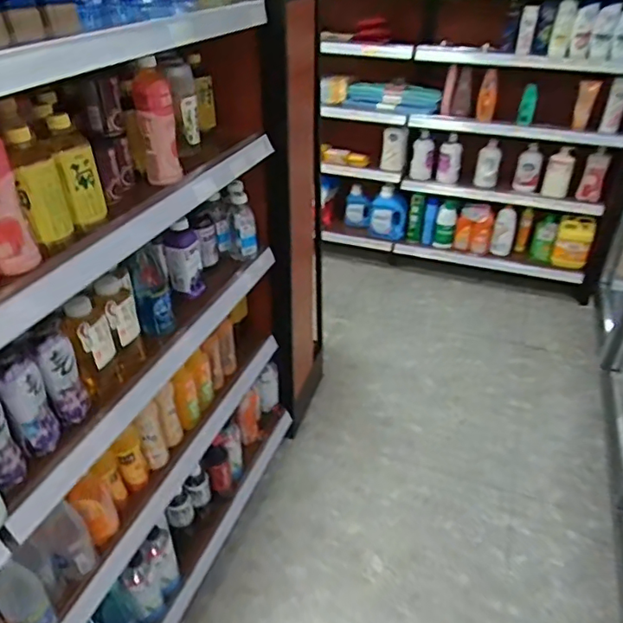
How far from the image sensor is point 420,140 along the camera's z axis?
2495 mm

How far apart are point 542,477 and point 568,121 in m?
1.582

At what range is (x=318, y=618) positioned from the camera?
135.6cm

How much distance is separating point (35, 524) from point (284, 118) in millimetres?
963

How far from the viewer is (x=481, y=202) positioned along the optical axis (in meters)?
2.513

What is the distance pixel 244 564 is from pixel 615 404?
1.290 meters

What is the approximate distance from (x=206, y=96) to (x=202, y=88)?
0.017 meters

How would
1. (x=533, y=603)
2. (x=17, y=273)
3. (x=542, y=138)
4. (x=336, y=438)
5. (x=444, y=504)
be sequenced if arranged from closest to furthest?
(x=17, y=273), (x=533, y=603), (x=444, y=504), (x=336, y=438), (x=542, y=138)

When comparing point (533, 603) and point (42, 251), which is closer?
point (42, 251)

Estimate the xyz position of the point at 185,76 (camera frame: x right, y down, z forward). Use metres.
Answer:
(-0.250, -0.467, 1.063)

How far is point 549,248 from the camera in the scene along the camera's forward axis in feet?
8.056

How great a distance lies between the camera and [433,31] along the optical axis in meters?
2.307

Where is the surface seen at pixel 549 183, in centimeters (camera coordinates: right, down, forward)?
(105.5, -57.1, 237.7)

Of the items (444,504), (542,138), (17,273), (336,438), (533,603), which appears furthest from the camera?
(542,138)

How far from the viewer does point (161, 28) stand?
838 millimetres

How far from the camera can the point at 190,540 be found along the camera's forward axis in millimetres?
1355

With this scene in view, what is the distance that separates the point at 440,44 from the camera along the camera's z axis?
2.327m

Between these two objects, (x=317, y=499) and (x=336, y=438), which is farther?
(x=336, y=438)

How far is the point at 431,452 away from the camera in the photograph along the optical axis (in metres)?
1.776

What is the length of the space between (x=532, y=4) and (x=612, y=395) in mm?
1546

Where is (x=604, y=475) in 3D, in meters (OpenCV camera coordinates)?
(0.876, 0.490, 1.600)

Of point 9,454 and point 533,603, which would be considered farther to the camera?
point 533,603

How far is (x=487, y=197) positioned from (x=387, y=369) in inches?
38.98
